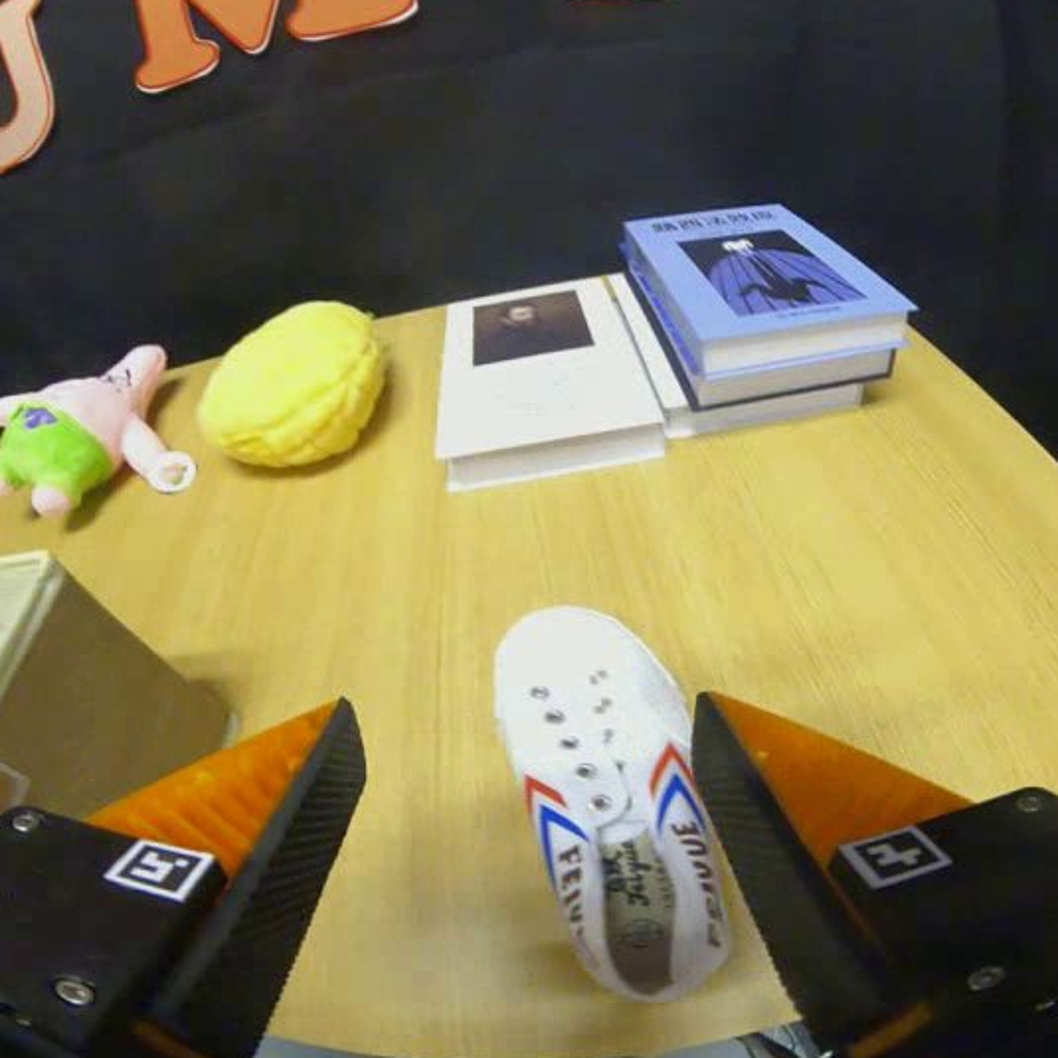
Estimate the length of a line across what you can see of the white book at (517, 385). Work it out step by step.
True size ≈ 15.6 cm
Edge pixels: (438, 399), (639, 365)
Size in the image = √((639 − 438)² + (399 − 365)²) = 204 px
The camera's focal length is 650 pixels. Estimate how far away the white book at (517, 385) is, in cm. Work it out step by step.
Distance from the camera = focal length × true size / size in the image = 650 × 15.6 / 204 = 49.7 cm
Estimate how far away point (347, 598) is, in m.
0.387
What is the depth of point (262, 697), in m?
0.330
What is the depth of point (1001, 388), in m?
0.770
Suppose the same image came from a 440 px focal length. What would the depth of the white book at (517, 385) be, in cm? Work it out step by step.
Distance from the camera = focal length × true size / size in the image = 440 × 15.6 / 204 = 33.6 cm
